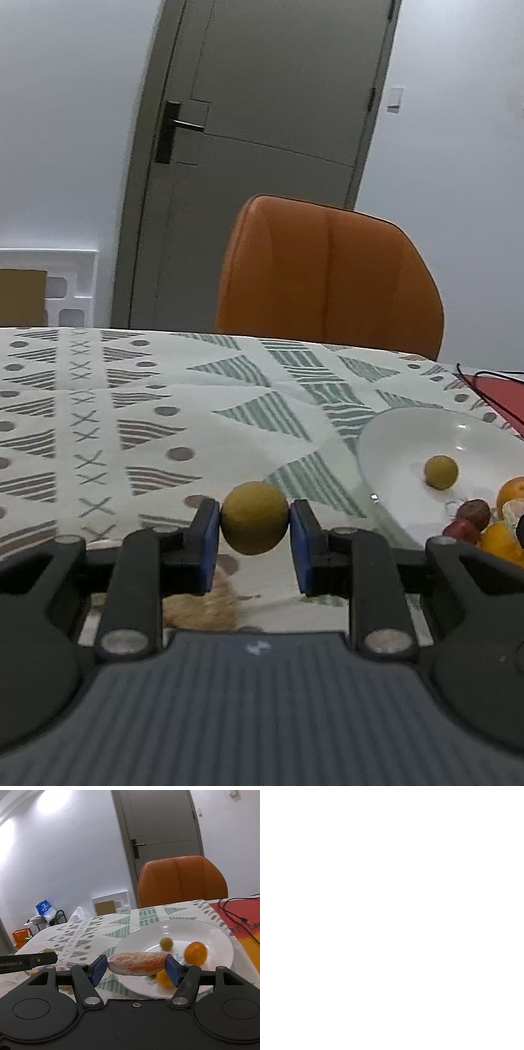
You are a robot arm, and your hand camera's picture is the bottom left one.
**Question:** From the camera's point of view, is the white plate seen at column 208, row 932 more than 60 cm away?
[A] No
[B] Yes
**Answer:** [A] No

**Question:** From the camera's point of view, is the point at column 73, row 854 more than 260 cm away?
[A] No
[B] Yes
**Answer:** [A] No

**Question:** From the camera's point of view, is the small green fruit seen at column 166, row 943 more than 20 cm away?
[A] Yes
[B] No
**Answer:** [A] Yes

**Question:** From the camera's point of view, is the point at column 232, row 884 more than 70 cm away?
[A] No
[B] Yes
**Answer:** [B] Yes

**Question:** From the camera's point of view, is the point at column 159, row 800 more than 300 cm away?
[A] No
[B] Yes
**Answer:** [A] No

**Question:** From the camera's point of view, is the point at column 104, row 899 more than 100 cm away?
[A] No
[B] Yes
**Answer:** [B] Yes

